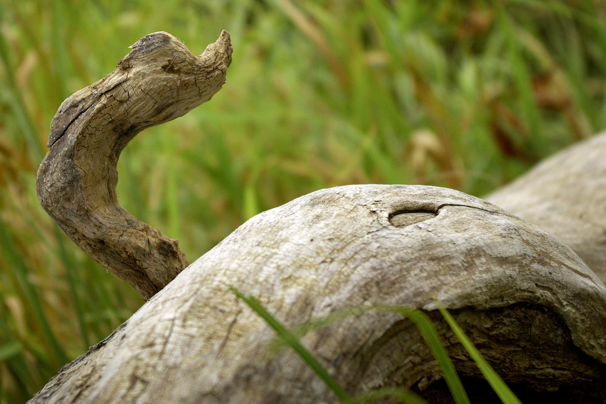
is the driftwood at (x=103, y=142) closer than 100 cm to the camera yes
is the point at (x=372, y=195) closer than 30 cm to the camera no
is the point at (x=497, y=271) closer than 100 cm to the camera yes
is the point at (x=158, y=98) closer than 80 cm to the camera yes
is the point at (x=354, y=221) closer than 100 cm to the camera yes
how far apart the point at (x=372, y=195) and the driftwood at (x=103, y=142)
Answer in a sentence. Measured point to point, the point at (x=372, y=195) and the driftwood at (x=103, y=142) are 20.3 cm apart.
